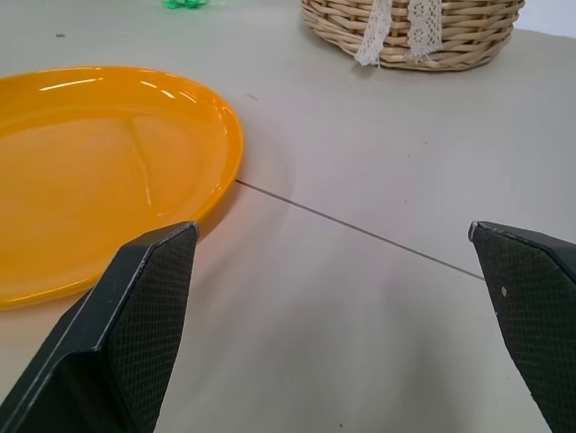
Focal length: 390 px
(1) Distance of pixel (402, 419) from camera < 7 cm? Reply YES or NO.
Solution: NO
(2) I want to know how far pixel (273, 138) is from the camera. A rough figure will do.
Solution: 25 cm
(3) Guess how far pixel (126, 310) is from the lens. A rough figure will do.
Solution: 6 cm
(4) Tell which is farther away: pixel (414, 12) or pixel (388, 316).
Solution: pixel (414, 12)
(5) I'd like the distance from the camera to pixel (337, 390). A rough figure will do.
Solution: 13 cm
(6) i need the depth for pixel (230, 110)
A rough figure will do.
Solution: 24 cm
